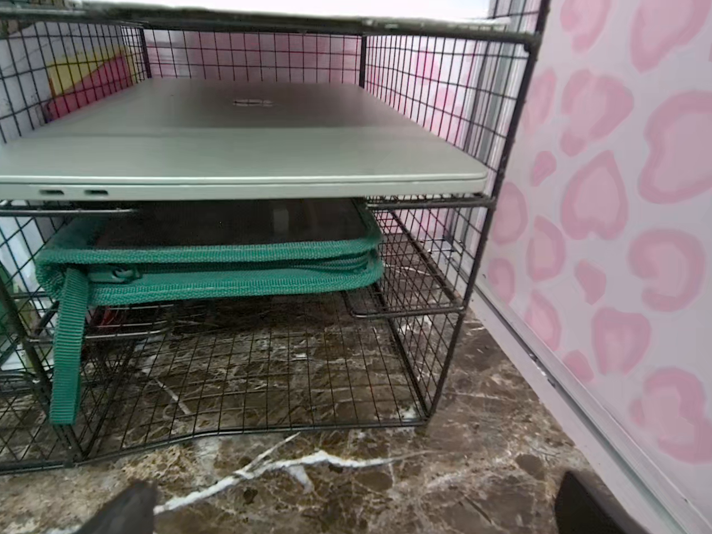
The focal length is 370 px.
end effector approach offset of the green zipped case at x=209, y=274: 123 millimetres
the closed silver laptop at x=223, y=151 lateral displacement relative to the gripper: Left 57 millimetres
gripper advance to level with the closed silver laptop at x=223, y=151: 119 millimetres
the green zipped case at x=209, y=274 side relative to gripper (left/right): Left
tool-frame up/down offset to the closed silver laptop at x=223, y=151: Up 64 millimetres
